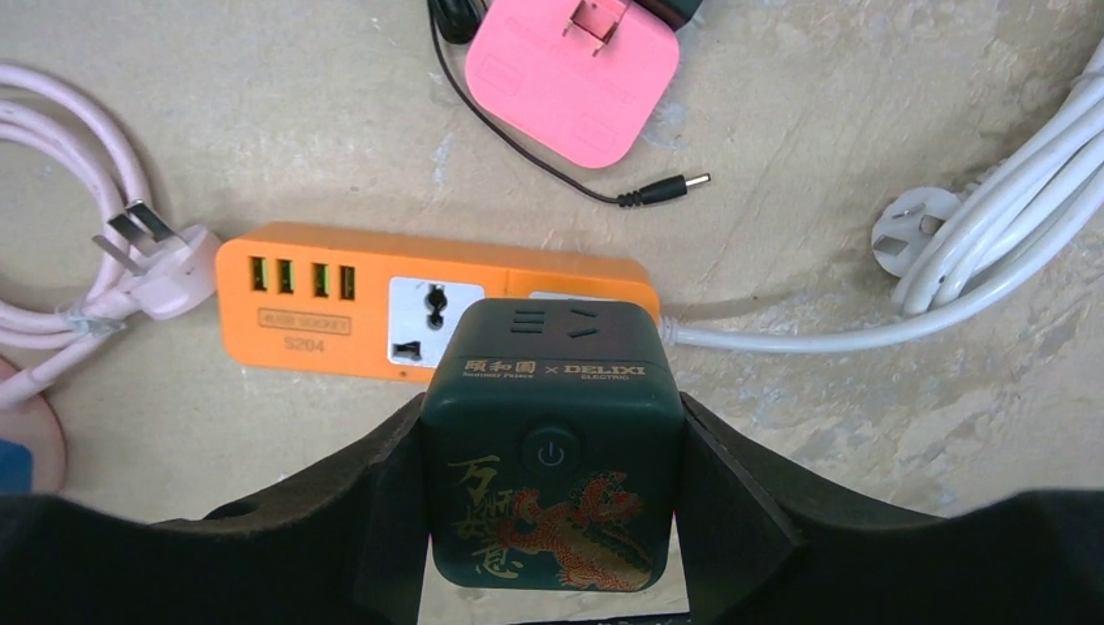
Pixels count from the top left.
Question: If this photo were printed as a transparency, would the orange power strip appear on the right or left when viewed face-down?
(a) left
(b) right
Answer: (b) right

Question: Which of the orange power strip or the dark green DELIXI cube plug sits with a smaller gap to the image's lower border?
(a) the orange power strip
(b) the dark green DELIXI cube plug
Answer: (b) the dark green DELIXI cube plug

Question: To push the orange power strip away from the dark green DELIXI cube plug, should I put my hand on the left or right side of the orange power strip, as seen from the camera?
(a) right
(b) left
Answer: (a) right

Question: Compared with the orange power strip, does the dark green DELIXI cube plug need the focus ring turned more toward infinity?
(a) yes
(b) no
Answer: (b) no

